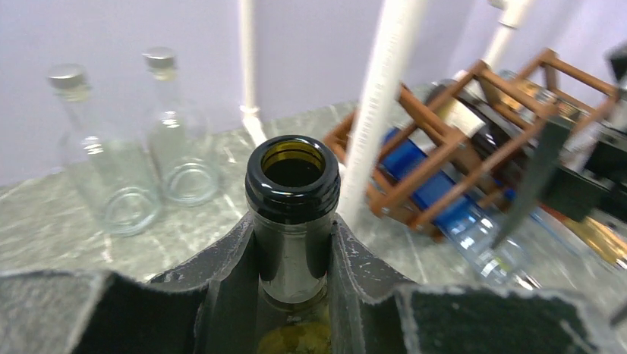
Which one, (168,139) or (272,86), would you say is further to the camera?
(272,86)

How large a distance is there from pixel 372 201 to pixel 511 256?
8.00 inches

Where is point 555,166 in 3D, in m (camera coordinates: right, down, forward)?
(0.202, -0.009, 0.272)

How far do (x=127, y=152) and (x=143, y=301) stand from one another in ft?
1.493

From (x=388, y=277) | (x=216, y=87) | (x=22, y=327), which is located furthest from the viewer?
(x=216, y=87)

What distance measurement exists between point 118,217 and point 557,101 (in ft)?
2.283

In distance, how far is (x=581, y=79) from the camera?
1.584 feet

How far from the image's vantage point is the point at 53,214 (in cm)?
49.5

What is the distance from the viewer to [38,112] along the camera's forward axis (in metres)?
0.495

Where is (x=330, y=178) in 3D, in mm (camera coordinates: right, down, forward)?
(5, 0, 96)

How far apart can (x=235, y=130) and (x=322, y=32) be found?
264 mm

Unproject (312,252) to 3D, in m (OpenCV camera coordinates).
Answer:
(0.000, 0.022, 0.094)

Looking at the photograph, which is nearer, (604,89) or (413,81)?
(604,89)

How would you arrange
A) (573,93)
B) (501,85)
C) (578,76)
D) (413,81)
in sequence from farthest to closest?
(413,81) → (573,93) → (578,76) → (501,85)

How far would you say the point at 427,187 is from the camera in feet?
1.542

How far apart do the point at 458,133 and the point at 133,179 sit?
414 millimetres

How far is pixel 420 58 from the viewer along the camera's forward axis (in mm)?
838

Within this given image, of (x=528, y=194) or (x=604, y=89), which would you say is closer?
(x=528, y=194)

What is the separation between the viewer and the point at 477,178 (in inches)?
16.25

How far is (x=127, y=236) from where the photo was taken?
0.480 m

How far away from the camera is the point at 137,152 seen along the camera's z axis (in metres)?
0.443

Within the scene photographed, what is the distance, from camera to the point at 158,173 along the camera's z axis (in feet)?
1.651

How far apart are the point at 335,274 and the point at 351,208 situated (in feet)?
0.813
